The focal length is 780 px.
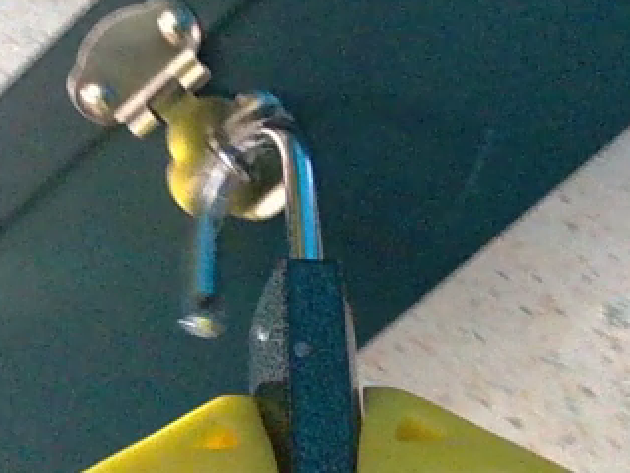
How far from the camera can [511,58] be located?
13.7 centimetres

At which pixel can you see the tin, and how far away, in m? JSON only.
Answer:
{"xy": [465, 24], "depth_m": 0.134}

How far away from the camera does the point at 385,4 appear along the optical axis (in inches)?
5.16

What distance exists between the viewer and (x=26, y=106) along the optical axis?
0.425ft

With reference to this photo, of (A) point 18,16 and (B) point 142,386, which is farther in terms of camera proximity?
(A) point 18,16

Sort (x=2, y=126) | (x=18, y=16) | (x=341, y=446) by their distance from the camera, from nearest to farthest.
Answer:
(x=341, y=446) → (x=2, y=126) → (x=18, y=16)

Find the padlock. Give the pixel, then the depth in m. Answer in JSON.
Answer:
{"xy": [306, 342], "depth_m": 0.085}

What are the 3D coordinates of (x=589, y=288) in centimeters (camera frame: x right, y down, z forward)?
(7.4, 1.4, 21.5)

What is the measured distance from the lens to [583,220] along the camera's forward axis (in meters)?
0.218

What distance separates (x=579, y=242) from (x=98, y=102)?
0.472 ft

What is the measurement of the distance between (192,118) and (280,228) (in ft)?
0.081

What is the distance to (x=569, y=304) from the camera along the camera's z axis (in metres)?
0.216

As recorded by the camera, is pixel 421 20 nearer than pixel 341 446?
No

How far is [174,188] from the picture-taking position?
0.417 ft

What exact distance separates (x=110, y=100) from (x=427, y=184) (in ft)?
0.192

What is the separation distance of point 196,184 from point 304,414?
5.3 centimetres

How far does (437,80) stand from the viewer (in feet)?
0.449

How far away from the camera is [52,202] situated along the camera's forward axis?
13.5 centimetres

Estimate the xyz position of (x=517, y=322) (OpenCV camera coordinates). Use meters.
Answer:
(0.056, 0.023, 0.221)
